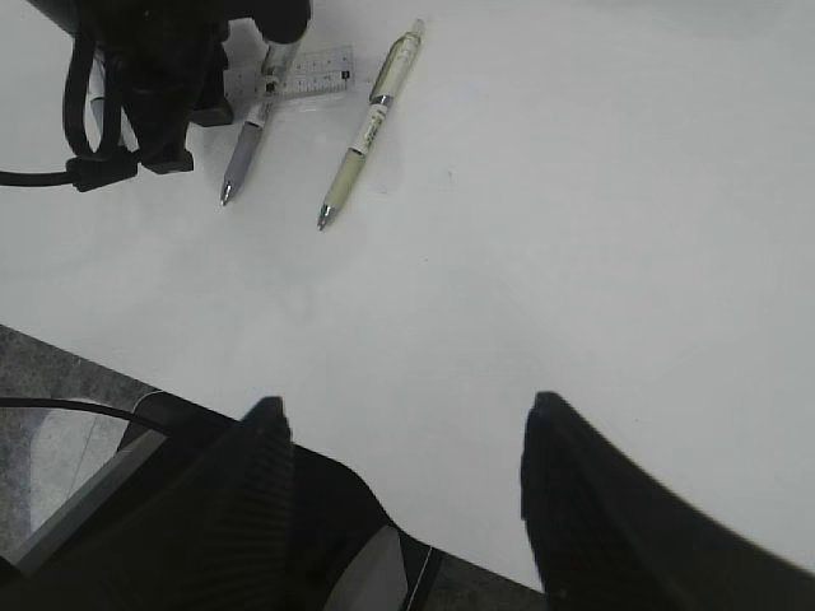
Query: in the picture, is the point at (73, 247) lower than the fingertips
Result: No.
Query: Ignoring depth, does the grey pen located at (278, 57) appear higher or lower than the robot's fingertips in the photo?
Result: In the photo, the grey pen located at (278, 57) appears higher than the robot's fingertips.
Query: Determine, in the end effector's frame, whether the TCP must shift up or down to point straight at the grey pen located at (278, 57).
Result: Shift up.
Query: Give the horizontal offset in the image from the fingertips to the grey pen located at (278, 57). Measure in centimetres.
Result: 7.4cm to the left, roughly.
